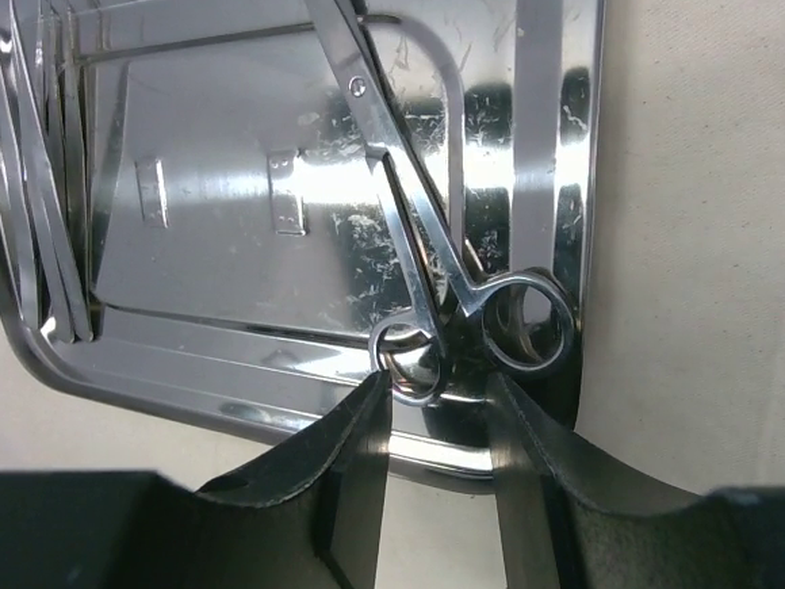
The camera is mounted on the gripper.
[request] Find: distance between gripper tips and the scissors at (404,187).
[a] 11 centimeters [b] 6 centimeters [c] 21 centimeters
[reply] [b]
